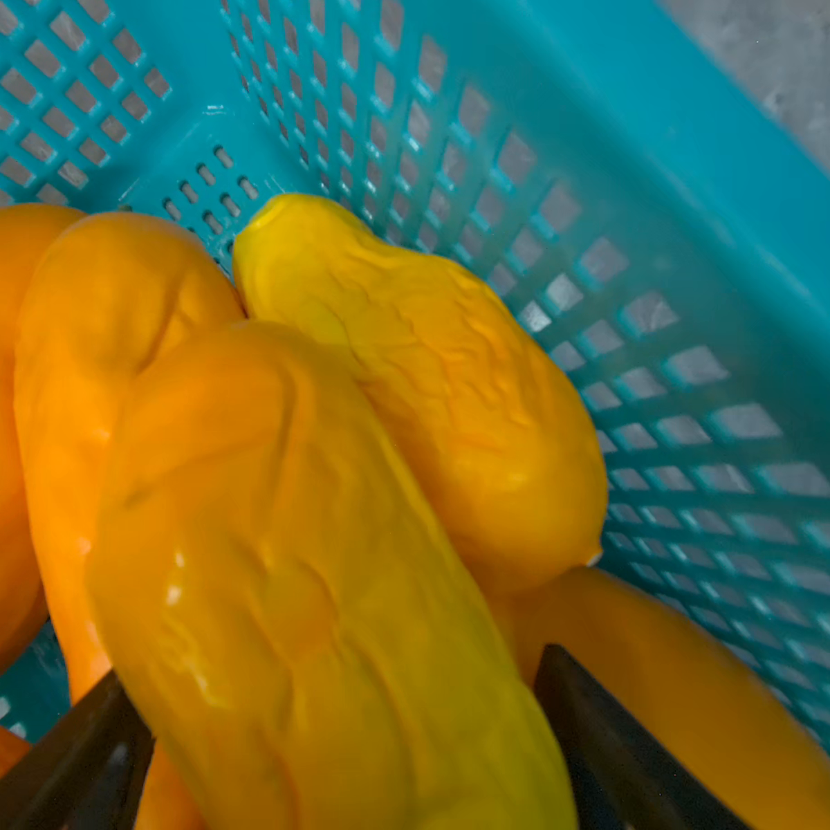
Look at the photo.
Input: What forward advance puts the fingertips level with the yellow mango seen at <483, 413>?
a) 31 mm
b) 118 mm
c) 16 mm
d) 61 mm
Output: c
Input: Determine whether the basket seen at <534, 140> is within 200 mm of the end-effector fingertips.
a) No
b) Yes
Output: b
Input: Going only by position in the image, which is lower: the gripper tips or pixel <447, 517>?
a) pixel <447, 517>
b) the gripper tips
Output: b
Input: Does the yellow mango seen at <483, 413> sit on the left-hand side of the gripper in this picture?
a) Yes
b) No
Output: b
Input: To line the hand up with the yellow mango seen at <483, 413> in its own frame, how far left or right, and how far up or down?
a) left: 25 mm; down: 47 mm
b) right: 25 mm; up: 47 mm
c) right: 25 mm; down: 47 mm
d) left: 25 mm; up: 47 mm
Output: b
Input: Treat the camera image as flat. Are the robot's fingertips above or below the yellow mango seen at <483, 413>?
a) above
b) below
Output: b
